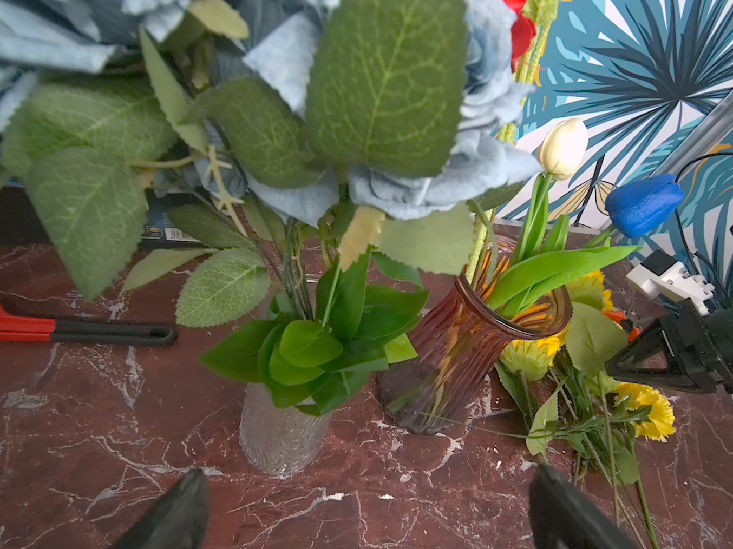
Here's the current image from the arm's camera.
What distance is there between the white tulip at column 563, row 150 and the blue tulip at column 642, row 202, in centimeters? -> 7.0 cm
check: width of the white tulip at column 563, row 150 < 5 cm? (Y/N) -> Y
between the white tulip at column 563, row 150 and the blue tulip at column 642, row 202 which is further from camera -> the white tulip
